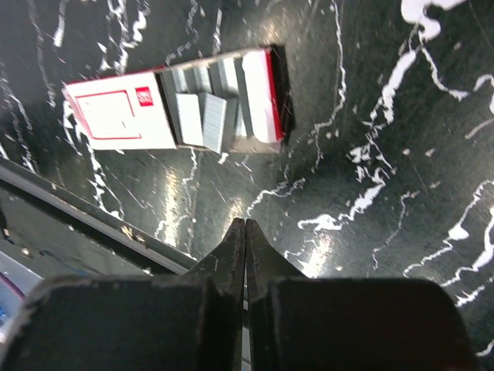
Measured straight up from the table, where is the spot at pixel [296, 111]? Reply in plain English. Its height is 0 millimetres.
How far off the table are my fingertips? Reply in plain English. I'd estimate 22 millimetres.
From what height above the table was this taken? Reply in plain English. It's 128 millimetres up.
